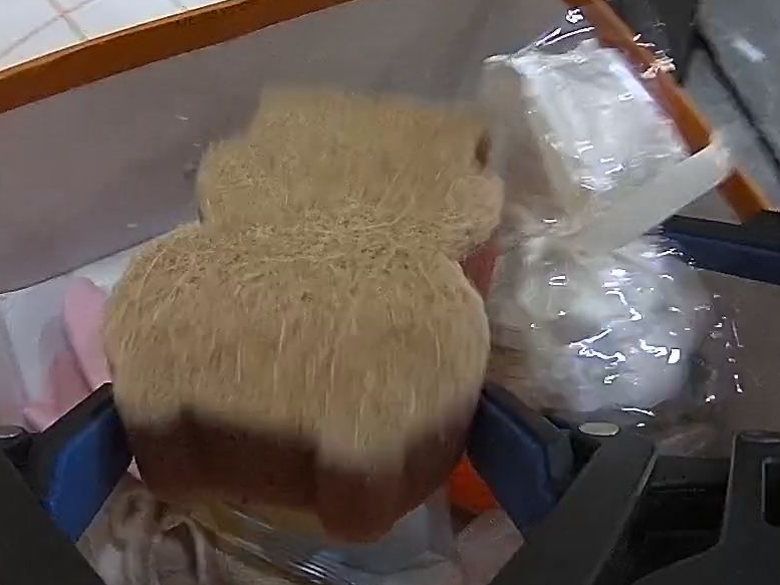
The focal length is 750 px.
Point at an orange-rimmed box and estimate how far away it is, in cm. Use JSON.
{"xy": [58, 162], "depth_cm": 21.5}
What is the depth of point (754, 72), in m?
0.974
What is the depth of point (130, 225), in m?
0.263
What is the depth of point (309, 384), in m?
0.121
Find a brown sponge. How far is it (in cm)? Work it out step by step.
Location: (304, 361)
Edge pixels: (107, 315), (474, 400)
Size in the image = sqrt((474 - 107)^2 + (400 - 315)^2) = 377 px
Real size: about 6.6 cm
Distance from the camera = focal length * real size / size in the image = 750 * 6.6 / 377 = 13.1 cm
